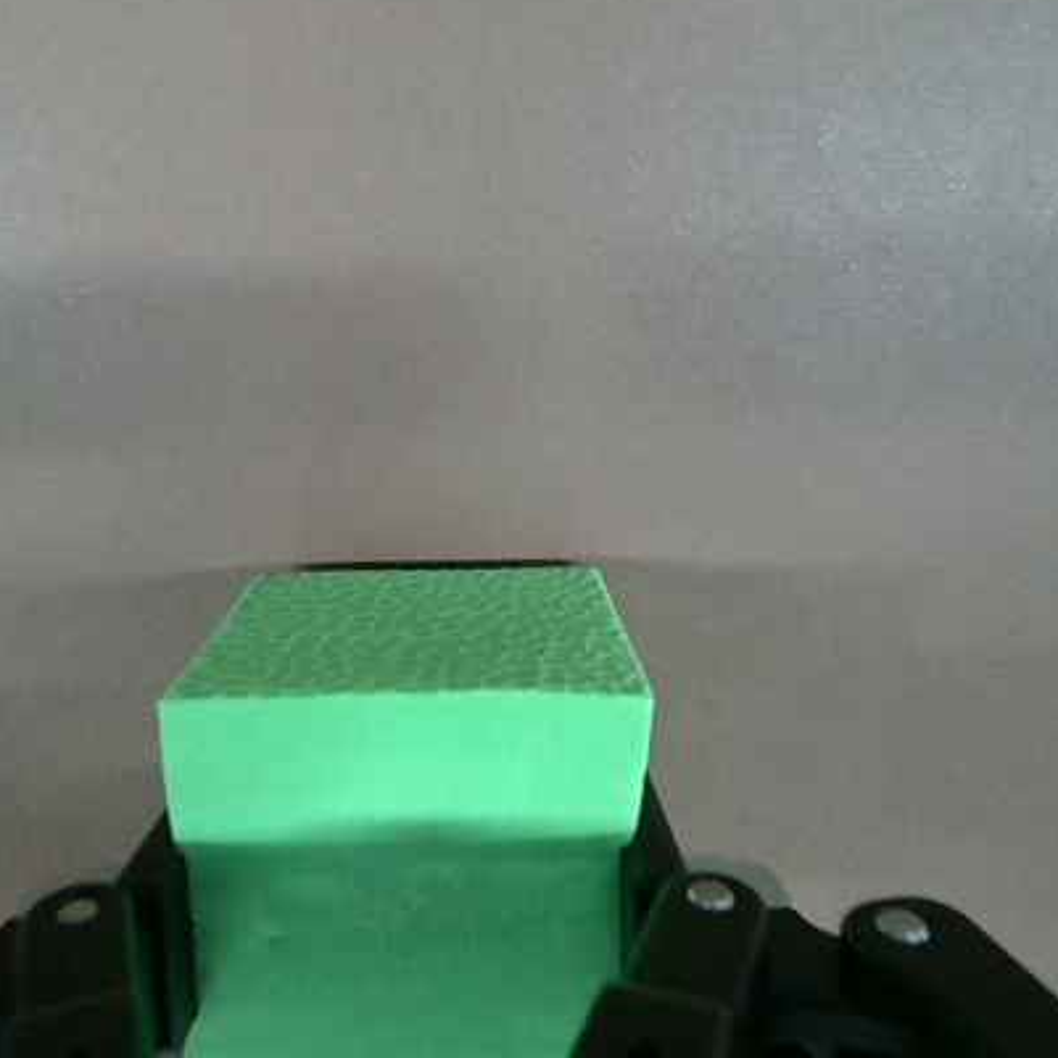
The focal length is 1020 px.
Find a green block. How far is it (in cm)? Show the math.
Location: (407, 753)
Endpoints: (170, 812), (637, 812)
Apparent span = 637 − 170 = 467 px
Actual span ≈ 5.7 cm
Depth = focal length × actual span ÷ apparent span = 1020 × 5.7 ÷ 467 = 12.4 cm
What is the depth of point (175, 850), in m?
0.127
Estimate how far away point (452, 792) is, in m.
0.123
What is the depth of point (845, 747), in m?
0.195
